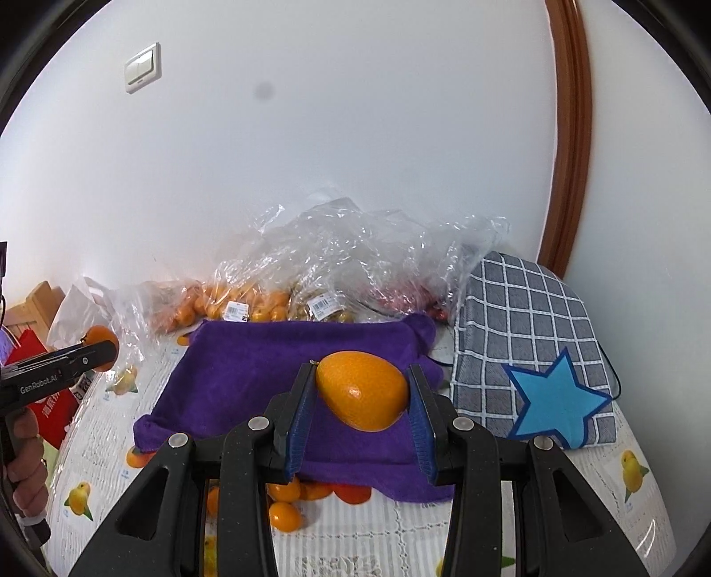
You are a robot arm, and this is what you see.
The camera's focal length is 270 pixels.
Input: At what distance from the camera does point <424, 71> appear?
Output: 0.322 m.
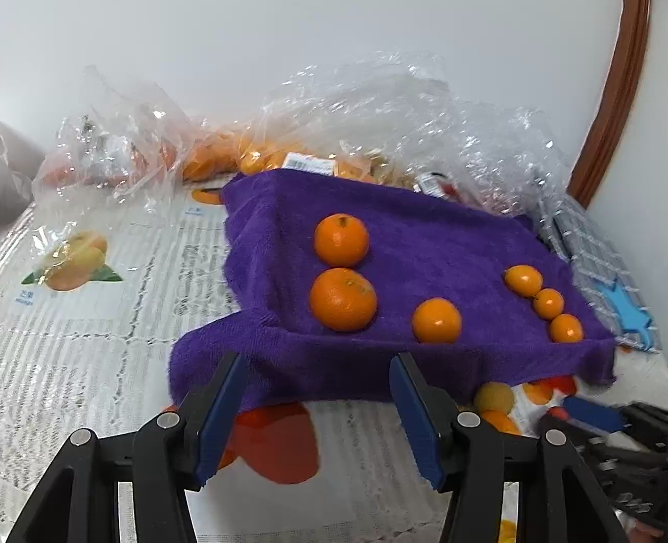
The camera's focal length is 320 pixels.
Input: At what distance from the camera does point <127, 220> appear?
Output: 0.228 m.
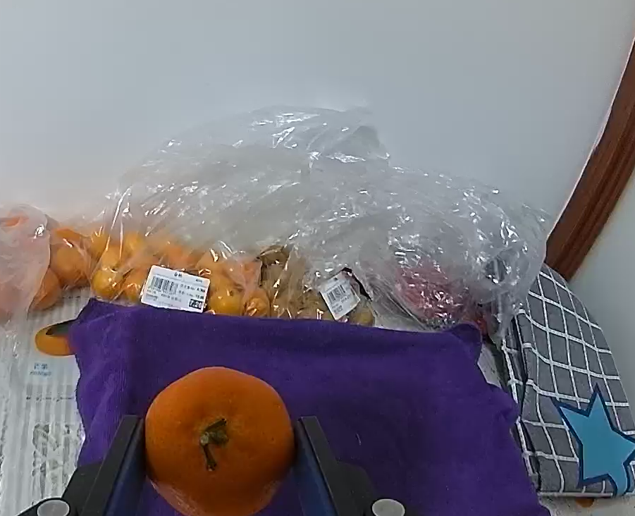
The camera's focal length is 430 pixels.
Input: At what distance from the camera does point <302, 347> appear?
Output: 0.369 m.
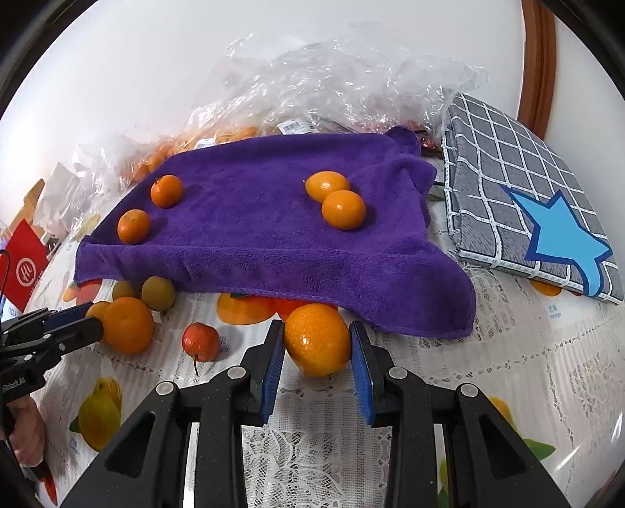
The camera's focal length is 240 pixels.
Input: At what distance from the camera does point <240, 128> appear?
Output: 0.335 m.
